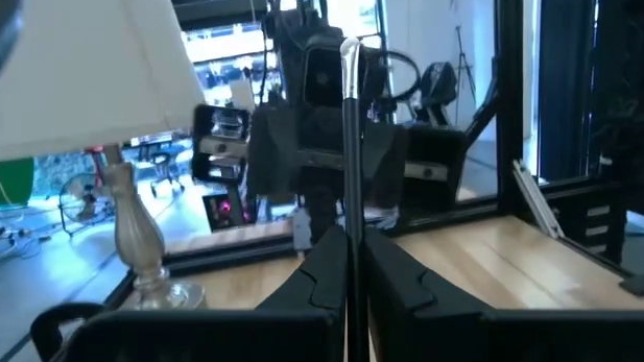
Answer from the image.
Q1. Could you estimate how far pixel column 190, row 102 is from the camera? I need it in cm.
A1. 38.0

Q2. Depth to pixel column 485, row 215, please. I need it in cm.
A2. 65.6

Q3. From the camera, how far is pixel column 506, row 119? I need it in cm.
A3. 60.0

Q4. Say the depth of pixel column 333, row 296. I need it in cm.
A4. 6.3

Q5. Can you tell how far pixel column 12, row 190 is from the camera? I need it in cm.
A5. 386.2

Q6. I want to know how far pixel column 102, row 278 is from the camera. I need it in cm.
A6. 256.9

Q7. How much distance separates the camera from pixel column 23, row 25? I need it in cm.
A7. 29.9

